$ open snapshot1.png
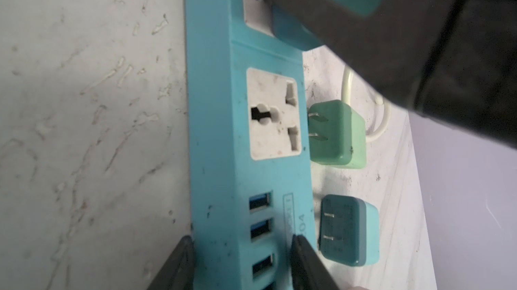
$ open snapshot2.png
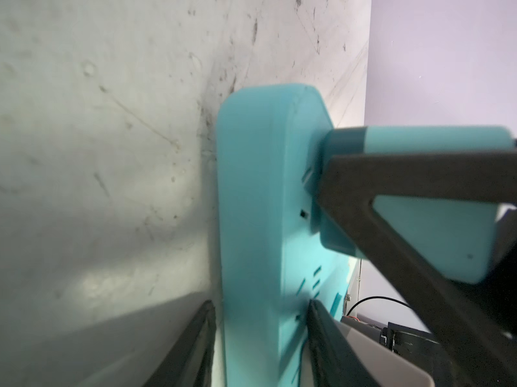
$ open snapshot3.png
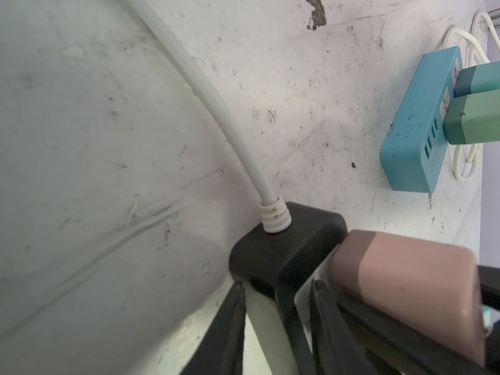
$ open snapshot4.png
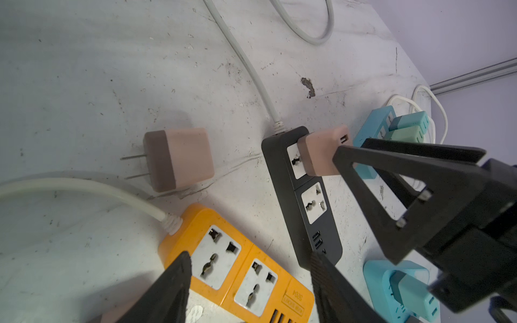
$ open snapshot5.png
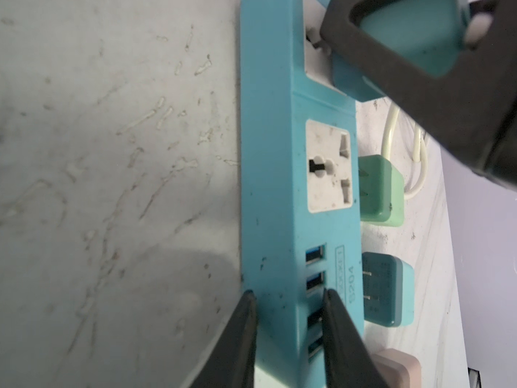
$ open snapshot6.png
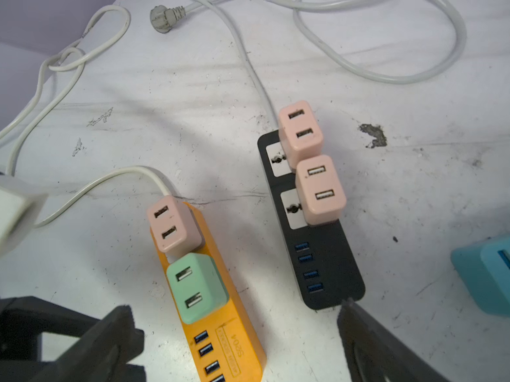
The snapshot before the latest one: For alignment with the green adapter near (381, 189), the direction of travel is right.
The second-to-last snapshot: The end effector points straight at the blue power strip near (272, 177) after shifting 0.006 m left and 0.040 m up.
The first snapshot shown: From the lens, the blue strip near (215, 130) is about 0.092 m away.
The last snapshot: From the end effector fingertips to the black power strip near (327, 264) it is 0.117 m.
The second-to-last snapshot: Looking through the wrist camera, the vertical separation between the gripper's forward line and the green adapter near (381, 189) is 0.002 m up.
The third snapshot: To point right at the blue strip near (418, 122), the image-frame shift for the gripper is up.
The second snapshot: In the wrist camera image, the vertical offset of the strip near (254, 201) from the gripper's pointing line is 0.052 m up.
